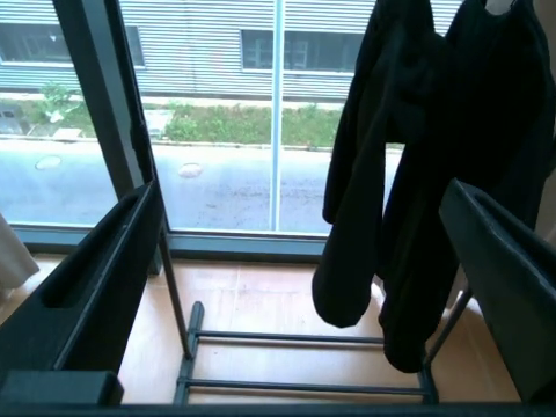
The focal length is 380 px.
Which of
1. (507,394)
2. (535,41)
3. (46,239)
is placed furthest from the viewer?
(46,239)

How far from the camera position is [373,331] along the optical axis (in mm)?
1321

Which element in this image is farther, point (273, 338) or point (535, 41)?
point (273, 338)

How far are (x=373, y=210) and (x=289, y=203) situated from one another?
97.6 centimetres

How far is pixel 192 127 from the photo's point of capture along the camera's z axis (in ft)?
4.302

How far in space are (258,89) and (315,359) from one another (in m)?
0.906

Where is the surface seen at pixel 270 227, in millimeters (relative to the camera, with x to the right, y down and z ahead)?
(-32, 81, 1610)

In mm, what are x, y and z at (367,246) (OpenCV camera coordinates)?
(139, 58, 581)

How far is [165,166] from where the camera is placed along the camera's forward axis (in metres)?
1.416

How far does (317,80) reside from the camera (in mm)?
1167

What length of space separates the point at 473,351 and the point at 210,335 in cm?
90.1

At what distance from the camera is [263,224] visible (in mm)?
1597

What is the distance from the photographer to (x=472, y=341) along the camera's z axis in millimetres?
1297

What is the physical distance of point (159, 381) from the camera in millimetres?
1203

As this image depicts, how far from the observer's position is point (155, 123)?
1.299m

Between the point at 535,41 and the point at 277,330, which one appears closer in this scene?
the point at 535,41

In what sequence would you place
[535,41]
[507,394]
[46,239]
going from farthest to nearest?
[46,239], [507,394], [535,41]

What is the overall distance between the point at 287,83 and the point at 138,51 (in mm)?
462

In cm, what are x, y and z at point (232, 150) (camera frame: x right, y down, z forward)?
(-16.6, -21.3, 136.7)

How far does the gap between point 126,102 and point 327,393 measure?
3.470ft

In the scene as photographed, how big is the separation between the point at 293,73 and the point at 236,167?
421 millimetres

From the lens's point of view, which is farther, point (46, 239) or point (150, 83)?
point (46, 239)

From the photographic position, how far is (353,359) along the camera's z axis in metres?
1.243
